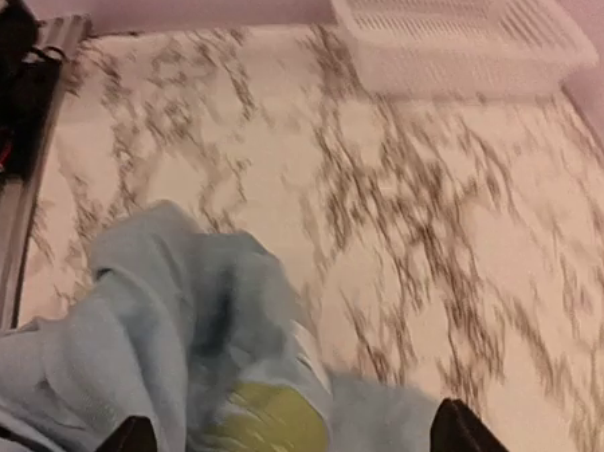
Can you tell if the point at x=443, y=307 is more than 28 inches away from the camera? Yes or no?

No.

If you stretched a string from the point at x=462, y=16 straight to the point at x=404, y=166, how long would it be? Tell me briefly.

That's roughly 14.3 inches.

Tell me the distance from the viewpoint to the point at x=298, y=176. Tell me briefly.

Maybe 18.3 inches.

What's the distance from my viewpoint to the point at x=537, y=152? Tell me briefly.

20.5 inches from the camera.

What's the range from the camera to the point at x=349, y=326? Tell me briefly.

Roughly 15.1 inches from the viewpoint.

